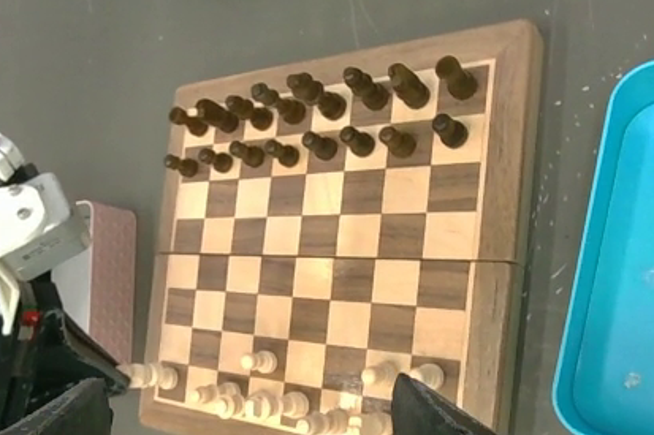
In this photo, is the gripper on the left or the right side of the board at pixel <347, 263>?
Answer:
left
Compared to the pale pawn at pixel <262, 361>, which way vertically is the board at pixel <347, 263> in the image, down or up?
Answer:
up
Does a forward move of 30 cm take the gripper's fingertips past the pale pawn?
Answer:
Yep
